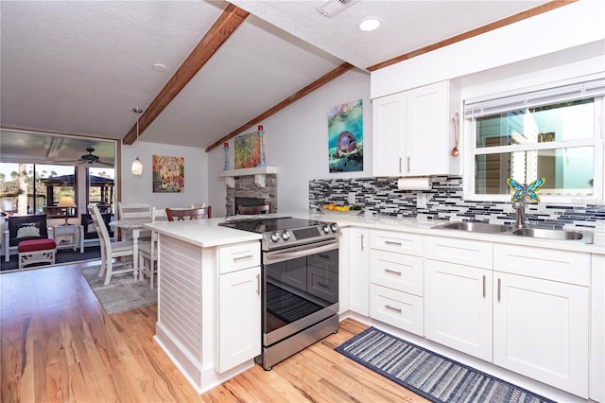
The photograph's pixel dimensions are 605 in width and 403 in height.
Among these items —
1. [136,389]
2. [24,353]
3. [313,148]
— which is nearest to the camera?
[136,389]

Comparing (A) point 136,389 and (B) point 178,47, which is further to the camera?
(B) point 178,47

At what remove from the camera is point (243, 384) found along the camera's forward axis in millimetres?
1752

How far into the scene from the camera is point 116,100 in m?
3.77

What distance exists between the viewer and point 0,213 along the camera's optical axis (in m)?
5.56

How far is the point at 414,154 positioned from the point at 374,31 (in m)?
1.01

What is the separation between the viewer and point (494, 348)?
177 cm

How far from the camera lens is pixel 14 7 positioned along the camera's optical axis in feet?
7.09

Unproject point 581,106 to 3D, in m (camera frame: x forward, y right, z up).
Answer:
(2.04, 1.95, 0.66)

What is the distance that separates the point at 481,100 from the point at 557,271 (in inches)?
58.0

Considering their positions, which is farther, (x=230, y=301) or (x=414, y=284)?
(x=414, y=284)

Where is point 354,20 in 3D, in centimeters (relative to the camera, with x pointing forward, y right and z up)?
(203, 36, 126)

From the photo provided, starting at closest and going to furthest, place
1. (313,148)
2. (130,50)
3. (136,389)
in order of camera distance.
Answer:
(136,389) → (130,50) → (313,148)

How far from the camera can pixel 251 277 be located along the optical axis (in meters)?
1.82

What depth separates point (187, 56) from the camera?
2990 mm

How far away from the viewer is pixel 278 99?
4176 millimetres

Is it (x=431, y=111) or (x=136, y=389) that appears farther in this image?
(x=431, y=111)

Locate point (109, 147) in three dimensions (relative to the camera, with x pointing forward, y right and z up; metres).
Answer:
(6.18, -4.10, 1.15)

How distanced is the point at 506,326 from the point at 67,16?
383 cm

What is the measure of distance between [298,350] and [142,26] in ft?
9.61

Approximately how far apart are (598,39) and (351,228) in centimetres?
193

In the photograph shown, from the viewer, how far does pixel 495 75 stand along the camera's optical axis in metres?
2.24

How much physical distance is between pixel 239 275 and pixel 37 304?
8.67 ft
